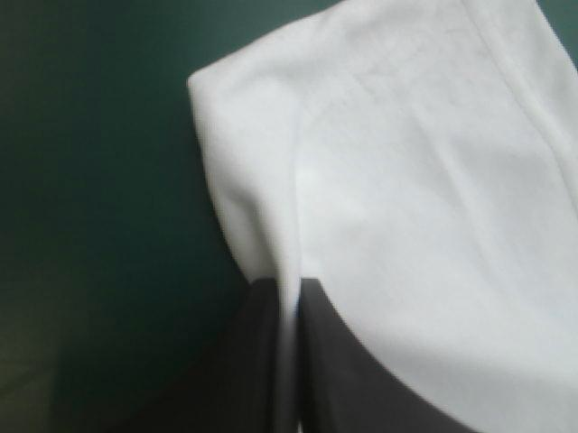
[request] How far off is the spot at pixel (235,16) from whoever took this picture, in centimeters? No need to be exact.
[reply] 14 centimeters.
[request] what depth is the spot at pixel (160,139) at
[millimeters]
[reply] 132 millimeters.
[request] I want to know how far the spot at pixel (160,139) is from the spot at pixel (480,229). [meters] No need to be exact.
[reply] 0.11 meters.
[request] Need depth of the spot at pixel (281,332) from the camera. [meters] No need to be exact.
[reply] 0.10 meters.
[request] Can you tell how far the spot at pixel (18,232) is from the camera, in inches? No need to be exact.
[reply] 5 inches.
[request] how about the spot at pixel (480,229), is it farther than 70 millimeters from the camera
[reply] Yes.
